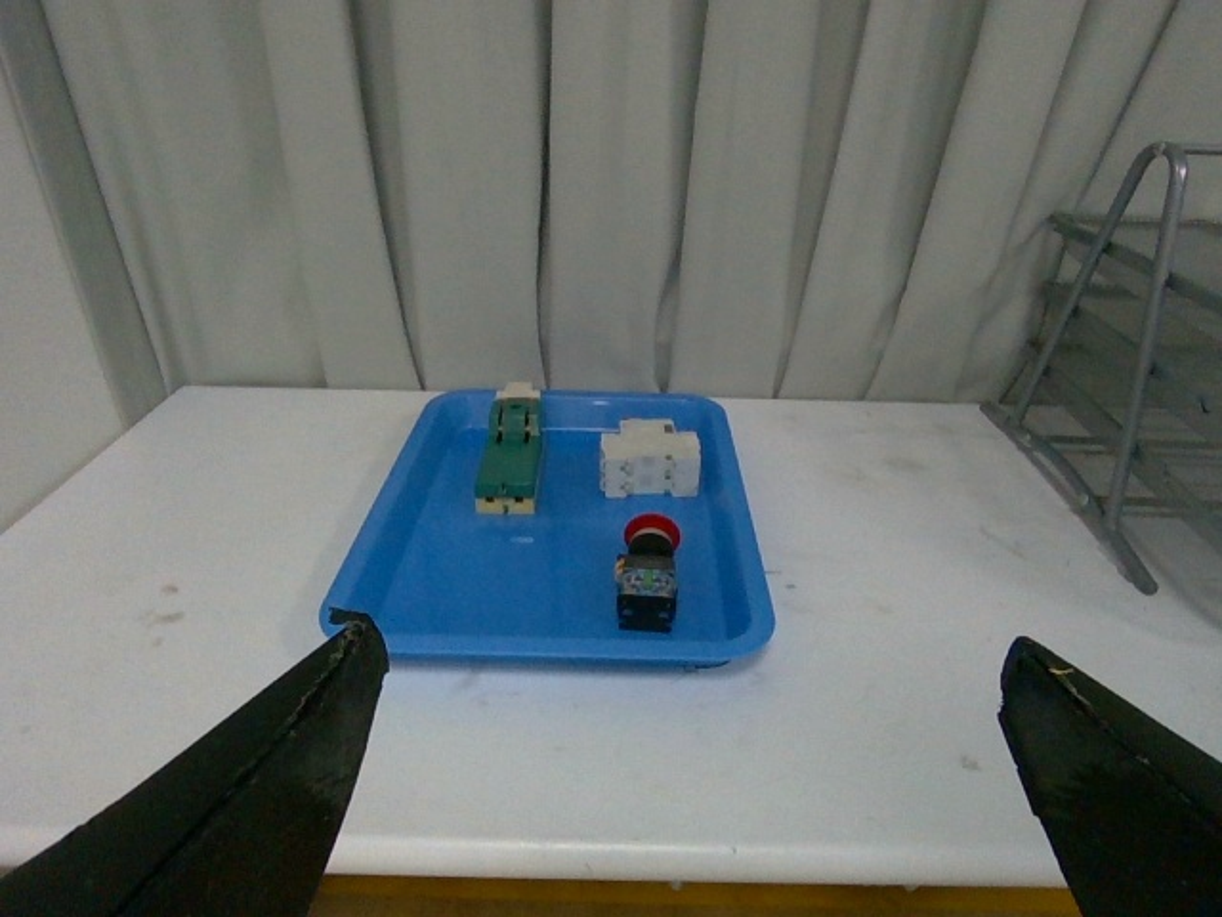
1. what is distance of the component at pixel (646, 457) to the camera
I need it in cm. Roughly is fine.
Approx. 58 cm
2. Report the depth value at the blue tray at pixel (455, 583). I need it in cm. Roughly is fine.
Approx. 51 cm
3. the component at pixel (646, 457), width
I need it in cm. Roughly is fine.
Approx. 8 cm
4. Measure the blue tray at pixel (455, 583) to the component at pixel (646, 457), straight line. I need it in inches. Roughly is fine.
Approx. 7 in
